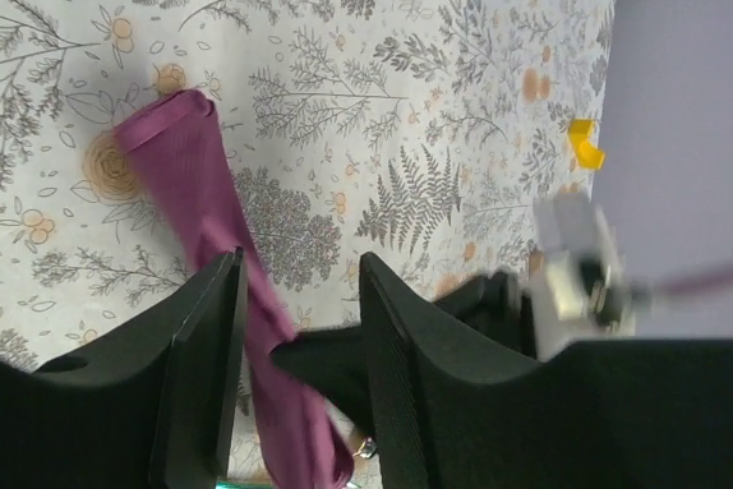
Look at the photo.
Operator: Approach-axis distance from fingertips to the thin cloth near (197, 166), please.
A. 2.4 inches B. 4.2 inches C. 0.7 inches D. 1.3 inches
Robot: B. 4.2 inches
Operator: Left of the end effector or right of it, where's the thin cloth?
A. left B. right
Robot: A. left
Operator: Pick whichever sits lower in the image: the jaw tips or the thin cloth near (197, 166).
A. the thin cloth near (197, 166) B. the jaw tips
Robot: B. the jaw tips
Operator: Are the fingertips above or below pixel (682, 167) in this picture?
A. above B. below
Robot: B. below
